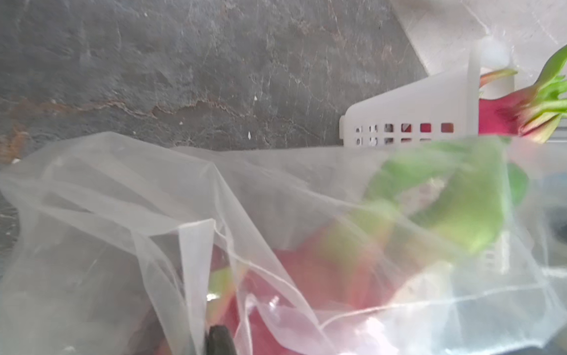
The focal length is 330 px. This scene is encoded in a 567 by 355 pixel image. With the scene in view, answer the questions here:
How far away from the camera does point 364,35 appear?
1.205 feet

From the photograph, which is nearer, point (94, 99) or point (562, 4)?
point (94, 99)

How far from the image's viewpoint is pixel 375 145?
0.944ft

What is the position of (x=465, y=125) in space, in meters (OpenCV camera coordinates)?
(0.106, -0.031, 0.232)

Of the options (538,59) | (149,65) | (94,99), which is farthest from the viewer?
(538,59)

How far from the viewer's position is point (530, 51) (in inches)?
22.59

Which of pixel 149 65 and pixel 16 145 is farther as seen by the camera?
pixel 149 65

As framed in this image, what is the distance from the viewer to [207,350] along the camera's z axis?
8.5 centimetres

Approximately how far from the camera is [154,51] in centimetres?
15.7

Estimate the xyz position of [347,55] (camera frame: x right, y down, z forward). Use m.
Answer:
(0.057, -0.111, 0.338)

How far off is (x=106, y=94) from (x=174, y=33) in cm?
5.2

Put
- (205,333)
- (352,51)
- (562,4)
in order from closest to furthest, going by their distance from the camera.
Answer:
(205,333) < (352,51) < (562,4)

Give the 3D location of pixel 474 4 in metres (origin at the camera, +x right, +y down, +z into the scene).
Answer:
(0.233, -0.207, 0.480)

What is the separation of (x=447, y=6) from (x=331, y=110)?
0.926 ft

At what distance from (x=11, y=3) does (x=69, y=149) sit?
0.056 metres

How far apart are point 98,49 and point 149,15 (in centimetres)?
3.4

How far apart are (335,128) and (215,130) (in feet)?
0.516

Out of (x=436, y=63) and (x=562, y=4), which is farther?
(x=436, y=63)

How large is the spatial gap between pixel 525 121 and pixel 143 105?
1.204 feet

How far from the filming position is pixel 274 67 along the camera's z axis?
0.241 metres

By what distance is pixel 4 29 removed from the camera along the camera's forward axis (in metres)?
0.102

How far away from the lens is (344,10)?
32.7 cm

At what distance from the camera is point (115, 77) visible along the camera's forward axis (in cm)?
14.0
